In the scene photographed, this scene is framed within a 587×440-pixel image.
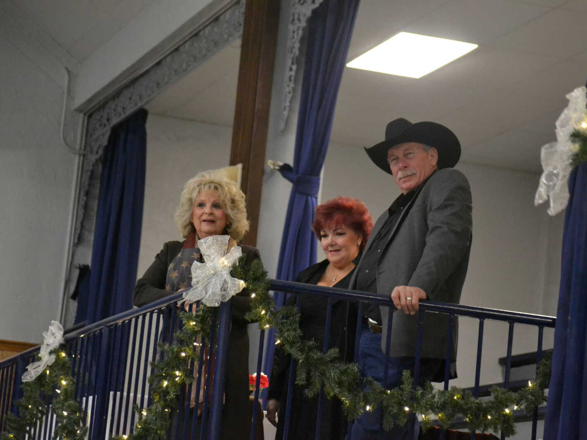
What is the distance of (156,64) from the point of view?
16.2 meters

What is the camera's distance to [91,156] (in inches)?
731

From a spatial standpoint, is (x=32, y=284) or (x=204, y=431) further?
(x=32, y=284)

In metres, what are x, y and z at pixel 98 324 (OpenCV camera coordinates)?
(-0.90, 0.49, 8.24)

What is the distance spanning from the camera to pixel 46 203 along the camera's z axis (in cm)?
1851

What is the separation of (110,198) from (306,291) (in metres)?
11.4

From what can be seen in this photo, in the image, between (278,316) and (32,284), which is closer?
(278,316)

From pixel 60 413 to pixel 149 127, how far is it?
1115 cm

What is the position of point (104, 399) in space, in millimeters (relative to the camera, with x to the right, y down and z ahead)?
(-841, 795, 7889)

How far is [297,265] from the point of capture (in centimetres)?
1059

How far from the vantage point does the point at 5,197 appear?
18078 mm

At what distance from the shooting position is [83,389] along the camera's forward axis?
8.63 m

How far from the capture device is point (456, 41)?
46.3ft

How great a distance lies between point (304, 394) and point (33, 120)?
12.1m

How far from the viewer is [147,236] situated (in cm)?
1917

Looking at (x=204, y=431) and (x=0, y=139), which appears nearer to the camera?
(x=204, y=431)

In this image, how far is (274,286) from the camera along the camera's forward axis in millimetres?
6721

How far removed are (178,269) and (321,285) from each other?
68cm

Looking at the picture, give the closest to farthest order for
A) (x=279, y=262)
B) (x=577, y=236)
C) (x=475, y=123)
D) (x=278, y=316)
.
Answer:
(x=577, y=236)
(x=278, y=316)
(x=279, y=262)
(x=475, y=123)

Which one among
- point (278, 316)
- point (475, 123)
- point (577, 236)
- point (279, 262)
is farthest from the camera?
point (475, 123)

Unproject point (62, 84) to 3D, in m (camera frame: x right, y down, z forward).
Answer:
(-2.45, -1.43, 18.84)

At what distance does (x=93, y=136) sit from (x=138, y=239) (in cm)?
147

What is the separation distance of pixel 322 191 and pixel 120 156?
295cm
